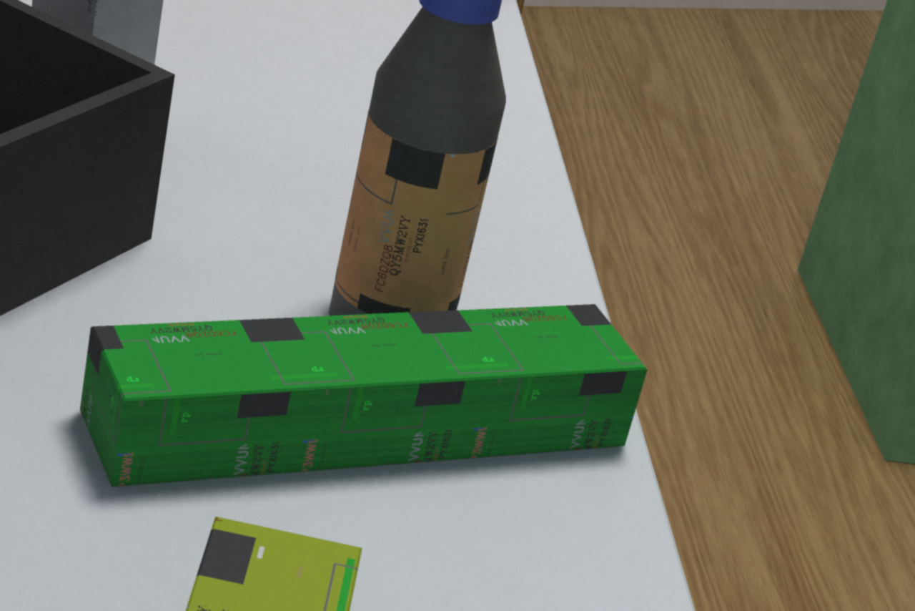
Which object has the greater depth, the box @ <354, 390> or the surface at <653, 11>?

The surface at <653, 11>

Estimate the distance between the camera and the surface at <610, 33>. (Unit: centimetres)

361.4 cm

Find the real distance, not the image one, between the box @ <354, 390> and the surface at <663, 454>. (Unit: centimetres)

181.3 cm

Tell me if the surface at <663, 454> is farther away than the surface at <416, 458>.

Yes

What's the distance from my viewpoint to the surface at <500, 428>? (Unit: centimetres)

73.9 cm

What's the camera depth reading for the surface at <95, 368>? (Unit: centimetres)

69.7 cm

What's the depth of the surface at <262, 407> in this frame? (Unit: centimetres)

69.1 cm

